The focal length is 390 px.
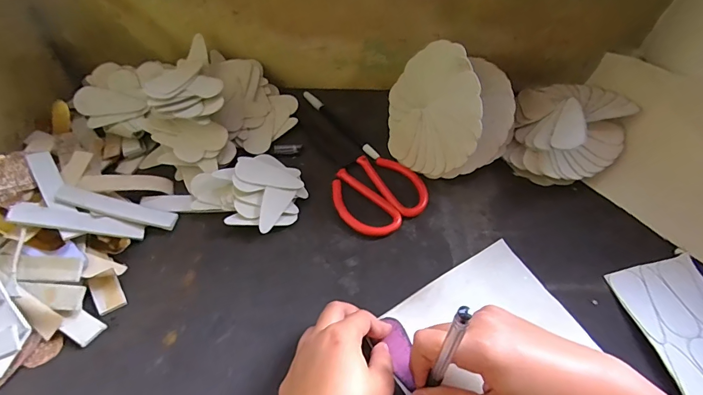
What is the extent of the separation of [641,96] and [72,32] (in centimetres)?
67.3

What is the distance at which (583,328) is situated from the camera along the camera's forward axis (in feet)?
1.117

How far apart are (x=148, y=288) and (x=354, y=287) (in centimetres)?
18.7

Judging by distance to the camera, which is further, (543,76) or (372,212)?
(543,76)

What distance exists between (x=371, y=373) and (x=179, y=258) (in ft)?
0.713

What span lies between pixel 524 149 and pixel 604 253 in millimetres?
134

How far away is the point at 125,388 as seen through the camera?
0.960 ft

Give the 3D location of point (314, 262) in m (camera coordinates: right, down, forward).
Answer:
(-0.035, 0.063, 0.373)

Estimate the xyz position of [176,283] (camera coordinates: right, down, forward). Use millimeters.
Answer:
(-160, 78, 351)

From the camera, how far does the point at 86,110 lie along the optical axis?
0.423 meters

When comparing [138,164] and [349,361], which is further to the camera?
[138,164]

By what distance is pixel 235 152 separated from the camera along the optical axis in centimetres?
44.0

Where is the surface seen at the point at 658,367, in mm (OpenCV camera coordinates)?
(254, 141, 319)

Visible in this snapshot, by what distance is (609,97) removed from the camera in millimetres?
451

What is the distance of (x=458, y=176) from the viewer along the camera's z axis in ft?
1.427

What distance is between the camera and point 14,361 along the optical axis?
30.1cm

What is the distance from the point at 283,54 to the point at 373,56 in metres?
0.115

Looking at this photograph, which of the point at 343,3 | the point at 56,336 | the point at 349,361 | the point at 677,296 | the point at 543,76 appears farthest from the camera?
the point at 543,76

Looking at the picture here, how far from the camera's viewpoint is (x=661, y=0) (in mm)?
431

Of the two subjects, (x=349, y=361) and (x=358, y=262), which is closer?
(x=349, y=361)

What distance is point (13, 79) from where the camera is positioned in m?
0.433

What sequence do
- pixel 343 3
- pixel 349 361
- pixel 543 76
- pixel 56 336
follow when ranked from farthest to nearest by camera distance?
1. pixel 543 76
2. pixel 343 3
3. pixel 56 336
4. pixel 349 361

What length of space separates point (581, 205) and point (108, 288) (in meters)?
0.483
